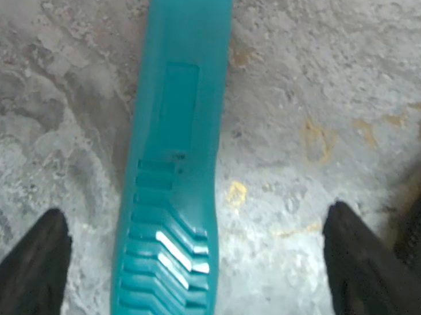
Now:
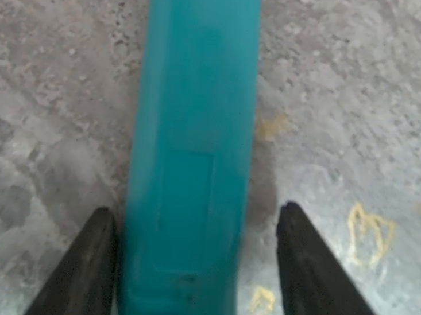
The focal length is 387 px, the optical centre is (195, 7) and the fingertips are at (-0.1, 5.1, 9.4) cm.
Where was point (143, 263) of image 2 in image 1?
[148, 144]
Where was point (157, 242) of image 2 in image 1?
[158, 129]
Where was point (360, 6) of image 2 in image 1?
out of view
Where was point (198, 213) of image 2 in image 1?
[188, 108]
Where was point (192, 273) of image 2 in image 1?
[182, 152]
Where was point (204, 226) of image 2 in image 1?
[192, 119]
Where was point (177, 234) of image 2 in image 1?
[173, 124]
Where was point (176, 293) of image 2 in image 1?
[171, 166]
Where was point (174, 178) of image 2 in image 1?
[172, 83]
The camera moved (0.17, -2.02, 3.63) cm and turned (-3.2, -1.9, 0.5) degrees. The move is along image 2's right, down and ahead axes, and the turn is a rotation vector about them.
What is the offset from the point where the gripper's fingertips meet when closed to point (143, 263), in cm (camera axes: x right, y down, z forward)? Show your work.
Same point in image 1: (148, 144)
Lens distortion: small
Corrected for the turn = (148, 144) rotated by (3.2, 1.9, -0.5) degrees = (163, 120)
Parallax in y = 120 - 263 = -143 px
Pixels from centre = 120 - 7 = 113 px
Depth = (focal length * move down - pixels from centre * move ahead) / parallax = (387 * (-2.02) - 113 * 3.63) / (-143) = (-781.74 - 410.19) / (-143) = -1191.93 / (-143) = 8.3 cm
Right of the camera ~ -1.1 cm
Down from the camera ~ 5.1 cm
Offset = (right, down, depth) - fingertips = (-1.1, 5.1, 8.3) - (-0.1, 5.1, 9.4) = (-1.0, 0.0, -1.1) cm
Between the fingers? yes
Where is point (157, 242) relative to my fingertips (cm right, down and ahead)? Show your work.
Same point in image 1: (158, 129)
Lens distortion: small
Corrected for the turn = (158, 129) rotated by (3.2, 1.9, -0.5) degrees = (172, 106)
Parallax in y = 106 - 242 = -136 px
Pixels from centre = 106 - 7 = 99 px
Depth = (focal length * move down - pixels from centre * move ahead) / parallax = (387 * (-2.02) - 99 * 3.63) / (-136) = (-781.74 - 359.37) / (-136) = -1141.11 / (-136) = 8.4 cm
Right of the camera ~ -0.8 cm
Down from the camera ~ 4.7 cm
Offset = (right, down, depth) - fingertips = (-0.8, 4.7, 8.4) - (-0.1, 5.1, 9.4) = (-0.7, -0.4, -1.0) cm
Between the fingers? yes
